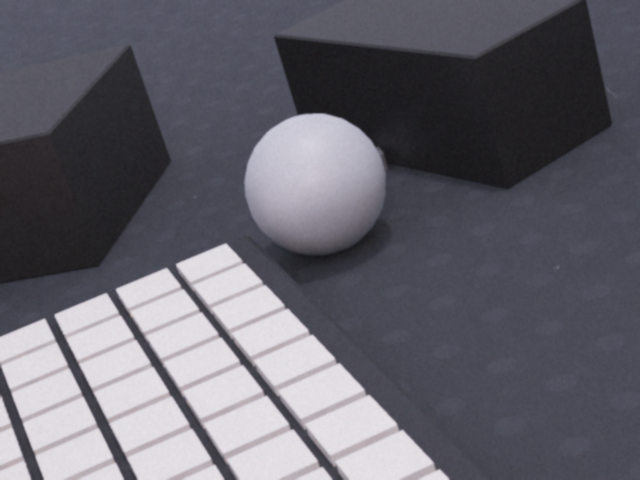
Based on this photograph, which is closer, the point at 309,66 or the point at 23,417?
the point at 23,417

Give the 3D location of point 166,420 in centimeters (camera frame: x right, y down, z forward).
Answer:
(-3.6, 4.3, 33.6)

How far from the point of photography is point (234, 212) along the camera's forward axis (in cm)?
48.9

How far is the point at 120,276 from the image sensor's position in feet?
1.53

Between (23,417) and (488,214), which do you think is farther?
(488,214)

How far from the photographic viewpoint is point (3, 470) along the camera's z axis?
1.104 feet

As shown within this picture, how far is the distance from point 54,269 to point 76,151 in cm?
4.1

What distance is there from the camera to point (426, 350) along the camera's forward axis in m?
0.37

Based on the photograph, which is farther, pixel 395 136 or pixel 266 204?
pixel 395 136

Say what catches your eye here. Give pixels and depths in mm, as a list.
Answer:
- ball (315, 184): 411 mm

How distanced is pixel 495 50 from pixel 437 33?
0.03 m

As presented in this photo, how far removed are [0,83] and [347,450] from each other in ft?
0.93

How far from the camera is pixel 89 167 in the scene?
0.48 metres

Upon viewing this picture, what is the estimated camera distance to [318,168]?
0.41m

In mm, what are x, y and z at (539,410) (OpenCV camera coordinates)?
(50, 39, 327)

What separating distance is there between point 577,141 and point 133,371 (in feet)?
0.56

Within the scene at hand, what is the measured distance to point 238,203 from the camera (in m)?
0.50

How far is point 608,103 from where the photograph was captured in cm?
48.3
